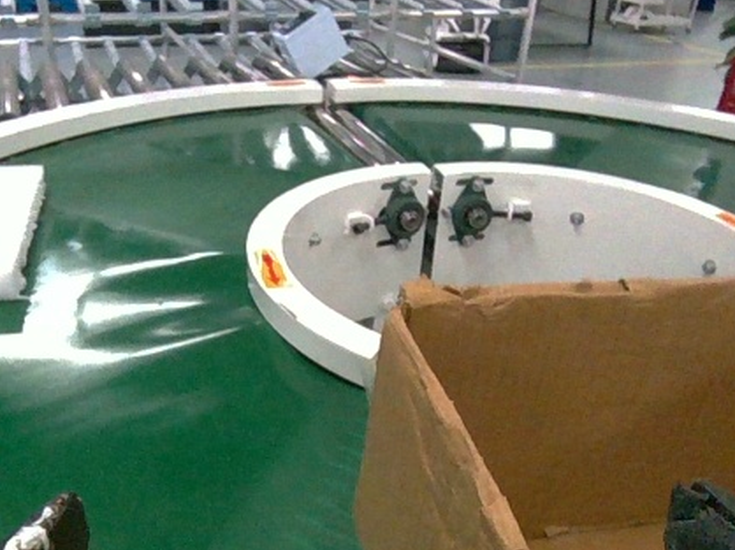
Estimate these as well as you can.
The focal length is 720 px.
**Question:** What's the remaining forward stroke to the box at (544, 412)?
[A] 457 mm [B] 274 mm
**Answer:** [B] 274 mm

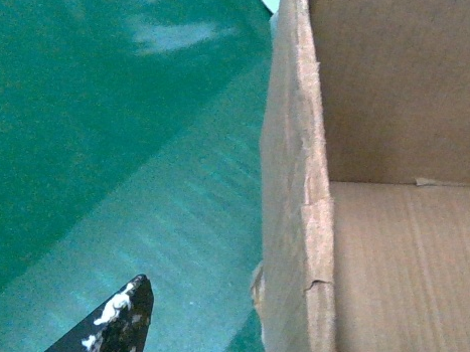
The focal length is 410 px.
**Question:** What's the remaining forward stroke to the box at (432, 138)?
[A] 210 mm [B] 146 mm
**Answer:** [A] 210 mm

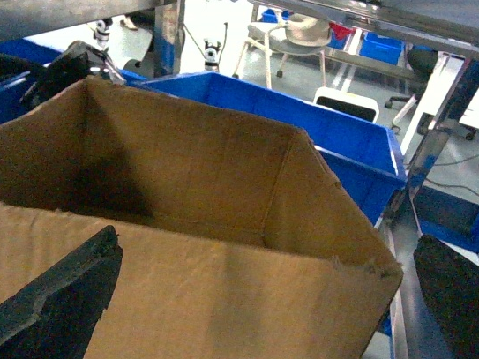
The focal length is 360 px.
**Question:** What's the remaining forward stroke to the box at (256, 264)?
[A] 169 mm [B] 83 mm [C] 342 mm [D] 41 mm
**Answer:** [B] 83 mm

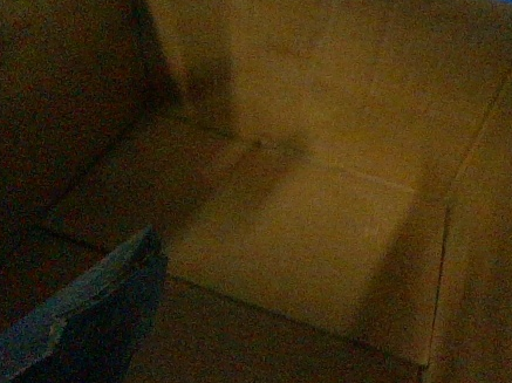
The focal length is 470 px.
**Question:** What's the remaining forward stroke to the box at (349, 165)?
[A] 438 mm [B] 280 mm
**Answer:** [B] 280 mm

